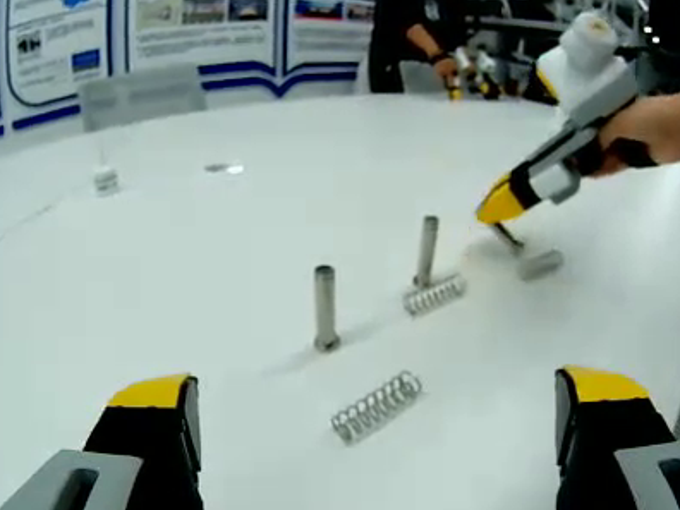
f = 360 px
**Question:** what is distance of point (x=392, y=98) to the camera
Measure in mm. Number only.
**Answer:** 1185

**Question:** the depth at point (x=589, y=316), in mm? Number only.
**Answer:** 237

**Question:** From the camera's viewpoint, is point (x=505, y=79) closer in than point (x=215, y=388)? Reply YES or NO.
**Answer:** NO.

